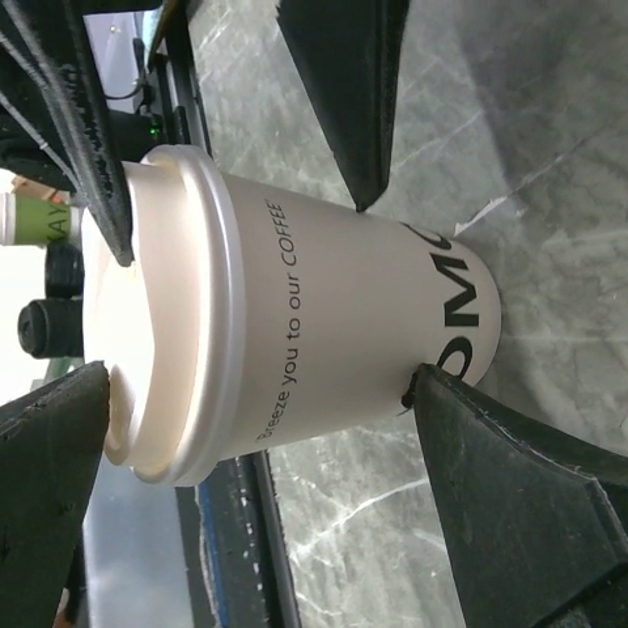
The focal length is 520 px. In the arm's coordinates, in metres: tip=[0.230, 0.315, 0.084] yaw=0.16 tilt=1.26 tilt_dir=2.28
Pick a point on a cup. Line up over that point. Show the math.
Cup: pixel (274, 317)
Spot straight below the gripper: (448, 369)
Offset right in the picture: about 0.033 m (measured in the arm's xy plane; from this camera angle, the point appears left of the landing spot)
Offset up in the picture: about 0.014 m
Picture right, in the arm's axes = (cos(yaw), sin(yaw)) = (cos(0.16), sin(0.16)) = (0.987, 0.159)
Picture up, in the arm's axes = (-sin(yaw), cos(yaw)) = (-0.159, 0.987)
Move = offset right * picture right + offset up * picture up = 0.033 * (0.987, 0.159) + 0.014 * (-0.159, 0.987) = (0.030, 0.019) m
Target = tip + move = (0.230, 0.315) + (0.030, 0.019) = (0.260, 0.334) m
Distance to move = sqrt(0.030^2 + 0.019^2) = 0.036 m
Lined up before moving (within 0.02 m)? 0.036 >= 0.02, so no
